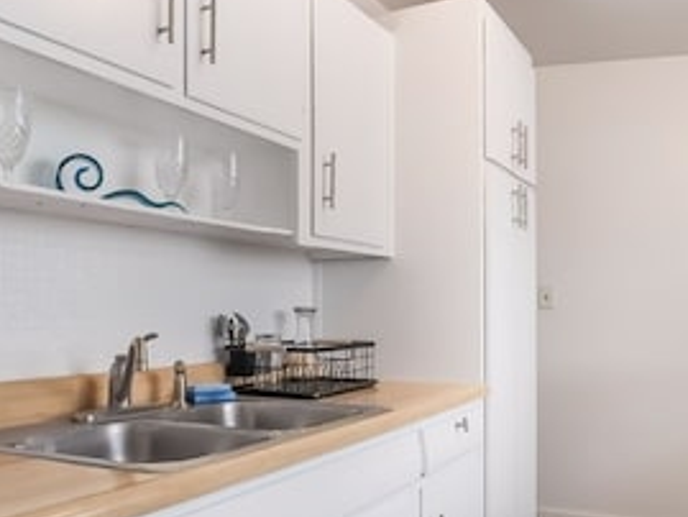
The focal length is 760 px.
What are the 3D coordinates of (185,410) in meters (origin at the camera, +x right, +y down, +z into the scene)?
(-0.40, 0.38, 1.87)

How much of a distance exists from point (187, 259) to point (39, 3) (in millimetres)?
943

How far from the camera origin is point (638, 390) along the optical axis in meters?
3.79

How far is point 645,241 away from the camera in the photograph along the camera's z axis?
383cm

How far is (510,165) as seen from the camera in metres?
2.81

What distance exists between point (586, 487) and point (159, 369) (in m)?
2.66

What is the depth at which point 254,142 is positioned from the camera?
224cm

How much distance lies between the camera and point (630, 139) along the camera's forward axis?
12.7 feet

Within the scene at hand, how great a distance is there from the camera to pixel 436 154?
261 cm

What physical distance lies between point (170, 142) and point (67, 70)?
42 centimetres

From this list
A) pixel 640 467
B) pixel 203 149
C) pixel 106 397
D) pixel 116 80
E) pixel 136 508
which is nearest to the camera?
pixel 136 508

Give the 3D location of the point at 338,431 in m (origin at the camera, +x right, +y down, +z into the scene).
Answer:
(-0.01, 0.35, 1.51)

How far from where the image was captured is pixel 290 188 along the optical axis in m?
2.22

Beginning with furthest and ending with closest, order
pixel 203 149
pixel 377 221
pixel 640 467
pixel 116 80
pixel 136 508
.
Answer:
pixel 640 467, pixel 377 221, pixel 203 149, pixel 116 80, pixel 136 508

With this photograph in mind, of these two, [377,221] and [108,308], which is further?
[377,221]

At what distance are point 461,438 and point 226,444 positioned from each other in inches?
37.4

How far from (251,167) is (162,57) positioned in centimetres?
71

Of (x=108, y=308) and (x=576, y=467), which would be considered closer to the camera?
(x=108, y=308)

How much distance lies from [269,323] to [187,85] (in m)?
1.02

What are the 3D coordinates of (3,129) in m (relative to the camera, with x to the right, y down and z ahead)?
(-0.65, -0.24, 1.46)

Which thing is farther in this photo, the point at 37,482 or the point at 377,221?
the point at 377,221

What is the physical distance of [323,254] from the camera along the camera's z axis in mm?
2647

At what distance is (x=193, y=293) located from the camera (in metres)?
2.18
